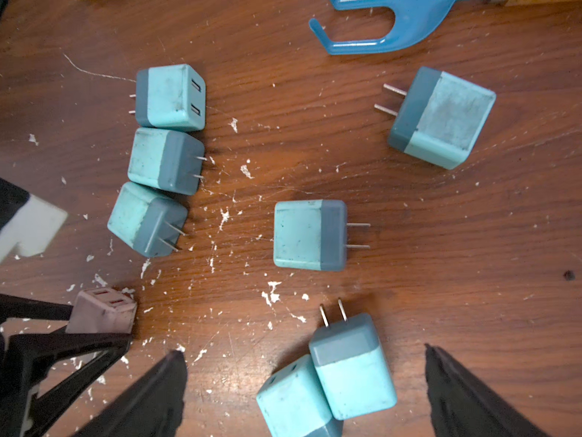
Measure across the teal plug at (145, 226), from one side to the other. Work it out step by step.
True span ≈ 4.4 cm
Edges: (135, 249), (162, 194)
Apparent span = √((162 − 135)² + (249 − 194)²) = 61 px
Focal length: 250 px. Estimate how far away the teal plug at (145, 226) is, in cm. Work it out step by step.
Depth = focal length × true span ÷ apparent span = 250 × 4.4 ÷ 61 = 18.0 cm
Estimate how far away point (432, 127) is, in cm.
14.4
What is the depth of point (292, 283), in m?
0.188
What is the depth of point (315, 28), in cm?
16.8
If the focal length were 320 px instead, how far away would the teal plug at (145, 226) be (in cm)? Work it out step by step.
Depth = focal length × true span ÷ apparent span = 320 × 4.4 ÷ 61 = 23.1 cm
